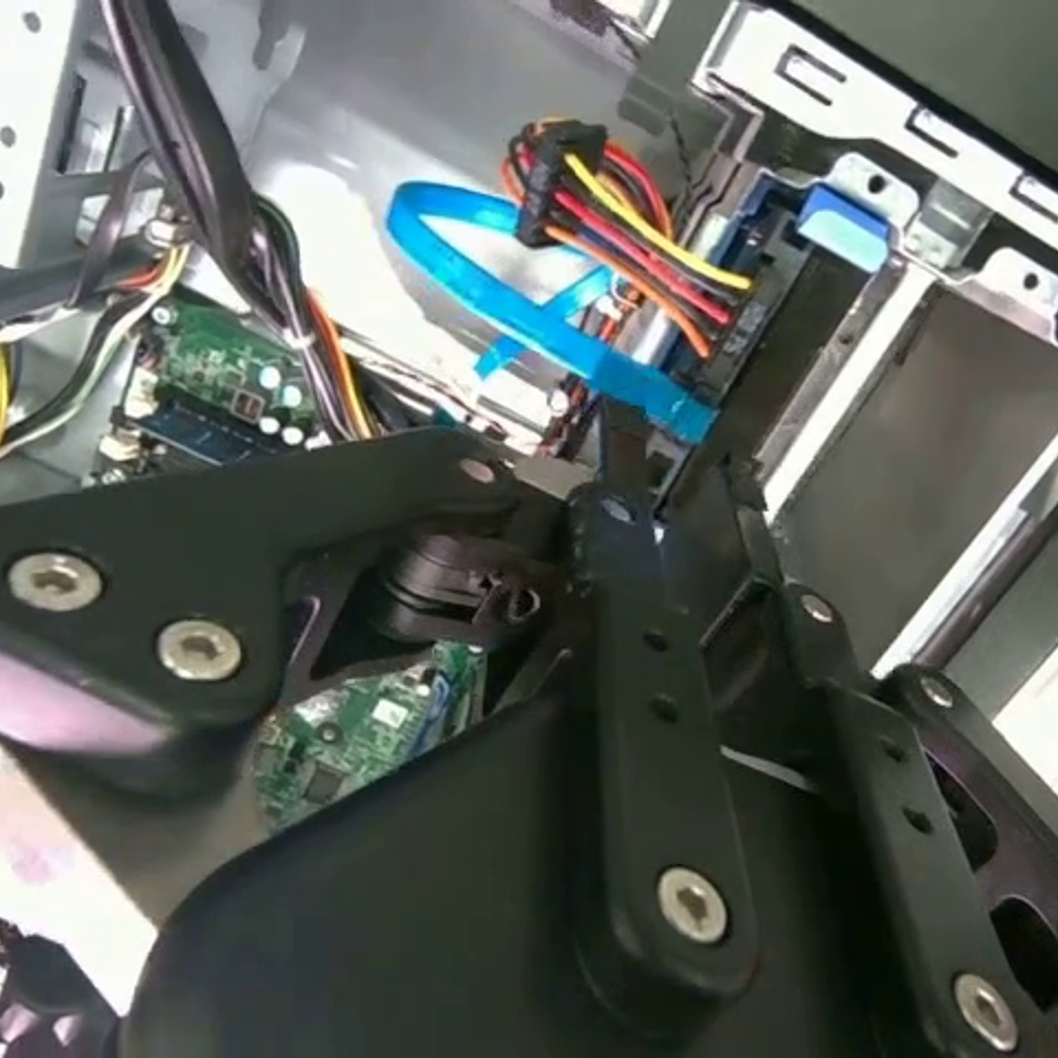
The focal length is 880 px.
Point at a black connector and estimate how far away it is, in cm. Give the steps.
Location: (558, 142)
Edge pixels: (527, 246), (577, 121)
Size in the image = sqrt((577 - 527)^2 + (246 - 121)^2) = 135 px
Real size: about 2.6 cm
Distance from the camera = focal length * real size / size in the image = 880 * 2.6 / 135 = 16.9 cm
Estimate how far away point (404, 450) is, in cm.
11.1
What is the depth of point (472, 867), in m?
0.070
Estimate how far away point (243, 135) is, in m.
0.249
